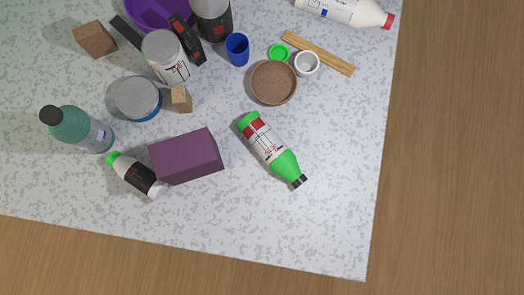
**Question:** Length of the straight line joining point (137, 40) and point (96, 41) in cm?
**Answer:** 8.4 cm

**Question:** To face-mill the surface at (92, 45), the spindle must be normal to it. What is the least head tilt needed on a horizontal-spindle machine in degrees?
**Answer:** 0°

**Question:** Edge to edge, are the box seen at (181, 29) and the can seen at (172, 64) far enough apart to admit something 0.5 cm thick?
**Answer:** Yes

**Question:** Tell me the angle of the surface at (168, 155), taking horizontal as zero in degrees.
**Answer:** 0°

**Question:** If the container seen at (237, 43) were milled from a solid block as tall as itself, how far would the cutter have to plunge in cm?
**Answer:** 6.3 cm

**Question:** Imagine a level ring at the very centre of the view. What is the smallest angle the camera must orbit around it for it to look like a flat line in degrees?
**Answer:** 80°

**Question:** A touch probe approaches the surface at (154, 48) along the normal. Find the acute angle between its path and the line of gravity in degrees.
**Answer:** 0°

